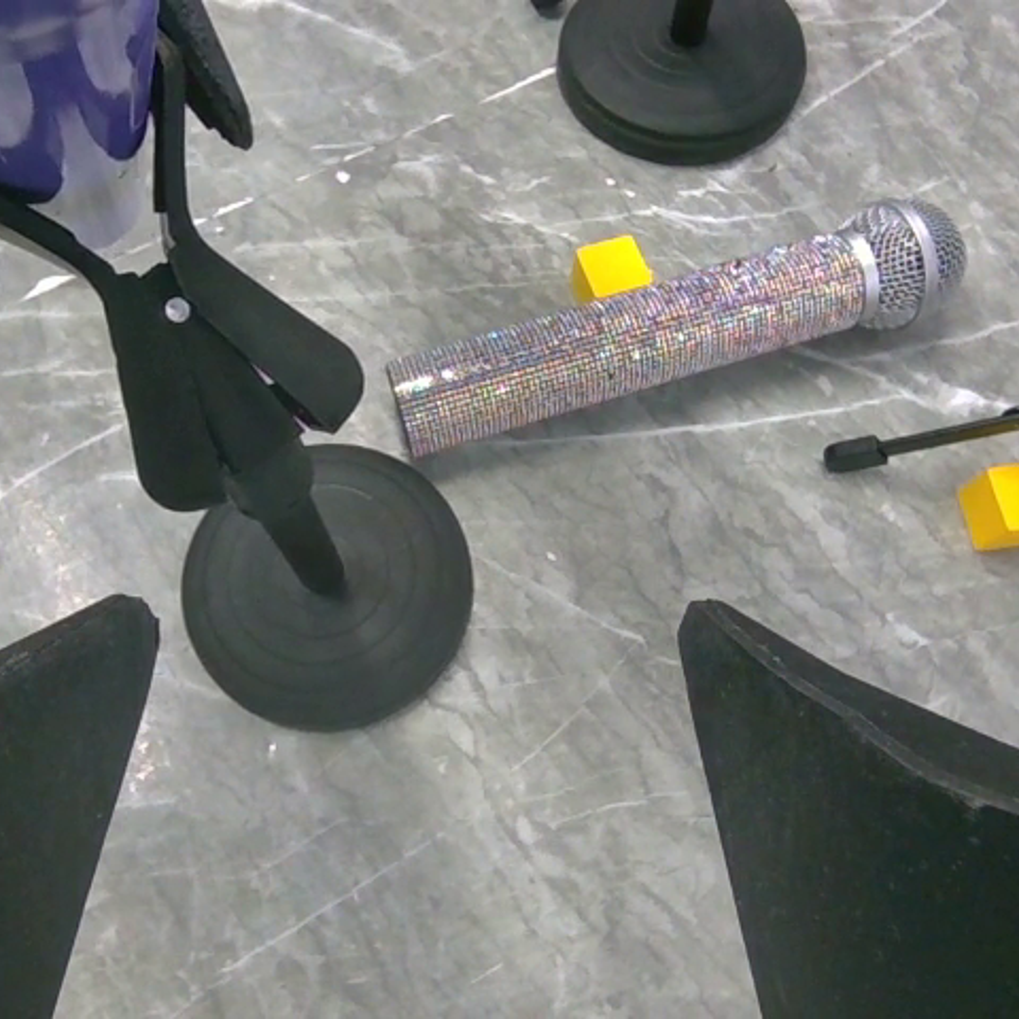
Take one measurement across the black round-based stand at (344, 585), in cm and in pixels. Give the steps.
True size ≈ 10.9 cm
Edges: (208, 672), (453, 516)
Size in pixels = √((453 - 208)² + (672 - 516)²) = 290 px
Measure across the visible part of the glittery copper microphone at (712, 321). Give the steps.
True size ≈ 22.2 cm
Edges: (404, 422), (961, 241)
Size in pixels = √((961 - 404)² + (422 - 241)²) = 586 px
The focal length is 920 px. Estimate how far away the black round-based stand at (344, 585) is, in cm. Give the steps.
Distance = focal length × true size / size in pixels = 920 × 10.9 / 290 = 34.6 cm
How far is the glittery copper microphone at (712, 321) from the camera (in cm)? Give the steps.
Distance = focal length × true size / size in pixels = 920 × 22.2 / 586 = 34.9 cm
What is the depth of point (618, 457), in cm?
37.2
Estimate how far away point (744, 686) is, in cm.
11.9
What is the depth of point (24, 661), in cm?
11.1
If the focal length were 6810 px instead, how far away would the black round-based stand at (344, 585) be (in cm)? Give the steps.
Distance = focal length × true size / size in pixels = 6810 × 10.9 / 290 = 256.0 cm
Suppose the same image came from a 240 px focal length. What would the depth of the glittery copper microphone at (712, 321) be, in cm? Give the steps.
Distance = focal length × true size / size in pixels = 240 × 22.2 / 586 = 9.1 cm
